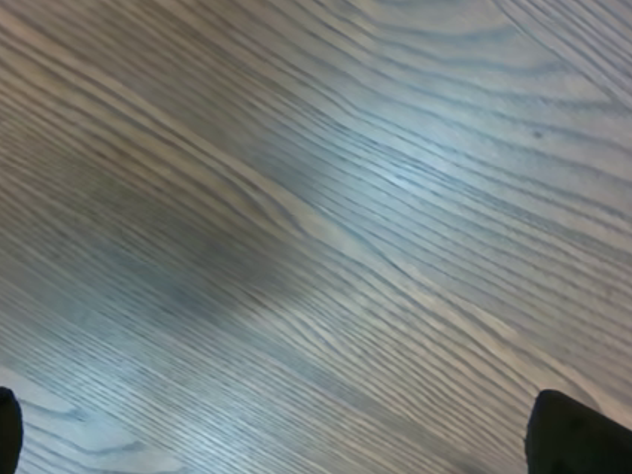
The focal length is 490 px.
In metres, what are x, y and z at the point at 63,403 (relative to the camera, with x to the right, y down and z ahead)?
(-0.138, 0.091, 0.249)

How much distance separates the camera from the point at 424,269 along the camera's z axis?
0.255 meters

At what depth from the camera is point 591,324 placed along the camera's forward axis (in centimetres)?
27.1

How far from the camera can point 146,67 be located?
0.724 ft

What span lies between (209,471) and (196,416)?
3.6 cm

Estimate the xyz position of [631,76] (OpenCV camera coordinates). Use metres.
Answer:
(0.150, -0.076, 0.247)

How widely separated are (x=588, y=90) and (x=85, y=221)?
253 millimetres

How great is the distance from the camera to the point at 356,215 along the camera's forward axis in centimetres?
24.5

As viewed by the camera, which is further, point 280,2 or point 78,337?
point 78,337

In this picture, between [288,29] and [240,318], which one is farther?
[240,318]

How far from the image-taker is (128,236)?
23.5 centimetres

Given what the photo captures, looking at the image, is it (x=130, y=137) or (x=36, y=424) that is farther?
(x=36, y=424)

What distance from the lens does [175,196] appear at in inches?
9.20

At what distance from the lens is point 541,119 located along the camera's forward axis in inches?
9.69

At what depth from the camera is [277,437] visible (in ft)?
0.874

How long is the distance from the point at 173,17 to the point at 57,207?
10.7cm

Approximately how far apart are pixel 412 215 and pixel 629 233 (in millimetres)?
113

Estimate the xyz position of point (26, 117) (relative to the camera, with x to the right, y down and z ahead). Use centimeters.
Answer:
(-13.9, -5.8, 21.9)

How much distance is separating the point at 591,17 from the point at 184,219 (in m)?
0.215

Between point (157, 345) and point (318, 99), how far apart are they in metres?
0.150

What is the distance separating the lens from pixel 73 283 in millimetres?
237
